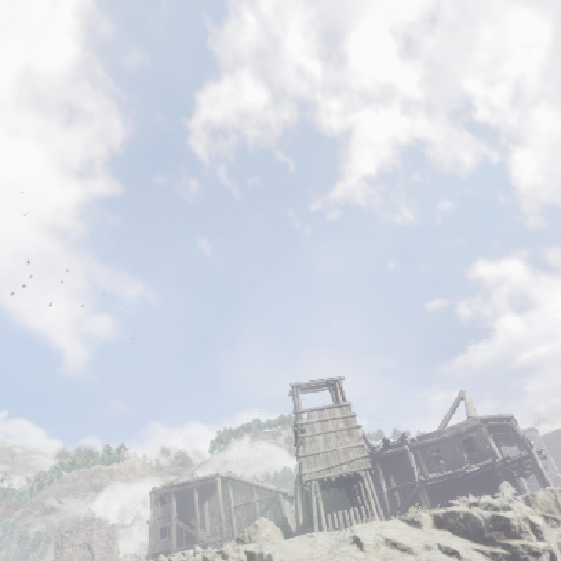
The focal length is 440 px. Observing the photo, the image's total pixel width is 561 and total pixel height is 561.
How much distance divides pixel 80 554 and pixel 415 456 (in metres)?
43.9

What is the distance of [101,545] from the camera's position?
4707 centimetres

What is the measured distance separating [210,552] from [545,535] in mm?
12796

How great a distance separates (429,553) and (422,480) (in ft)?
43.5

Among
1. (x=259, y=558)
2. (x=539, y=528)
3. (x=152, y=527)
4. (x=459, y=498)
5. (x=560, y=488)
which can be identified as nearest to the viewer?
(x=259, y=558)

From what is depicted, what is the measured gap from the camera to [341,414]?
961 inches

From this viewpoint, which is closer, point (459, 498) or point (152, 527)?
point (459, 498)

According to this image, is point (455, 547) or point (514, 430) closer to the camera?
point (455, 547)

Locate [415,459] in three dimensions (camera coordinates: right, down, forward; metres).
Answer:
(9.49, 12.80, 28.91)

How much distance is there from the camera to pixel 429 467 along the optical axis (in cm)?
2628

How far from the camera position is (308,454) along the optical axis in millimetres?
22856

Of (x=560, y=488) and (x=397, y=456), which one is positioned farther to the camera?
(x=397, y=456)

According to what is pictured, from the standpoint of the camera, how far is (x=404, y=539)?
46.4 ft

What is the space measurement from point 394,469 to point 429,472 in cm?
240

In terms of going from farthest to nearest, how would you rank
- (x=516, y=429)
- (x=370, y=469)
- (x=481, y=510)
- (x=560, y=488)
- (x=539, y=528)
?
(x=516, y=429) > (x=370, y=469) > (x=560, y=488) > (x=481, y=510) > (x=539, y=528)

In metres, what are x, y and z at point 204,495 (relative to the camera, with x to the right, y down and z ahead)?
(-7.07, 21.21, 41.47)

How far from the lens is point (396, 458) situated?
97.2 ft

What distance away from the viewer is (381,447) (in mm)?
29302

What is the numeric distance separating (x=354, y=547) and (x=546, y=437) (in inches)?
2780

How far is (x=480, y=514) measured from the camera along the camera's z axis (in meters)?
15.5

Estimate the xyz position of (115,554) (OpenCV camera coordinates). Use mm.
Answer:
(-17540, 30132, 46725)

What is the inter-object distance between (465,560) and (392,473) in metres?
16.7

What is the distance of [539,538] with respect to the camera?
1448 centimetres
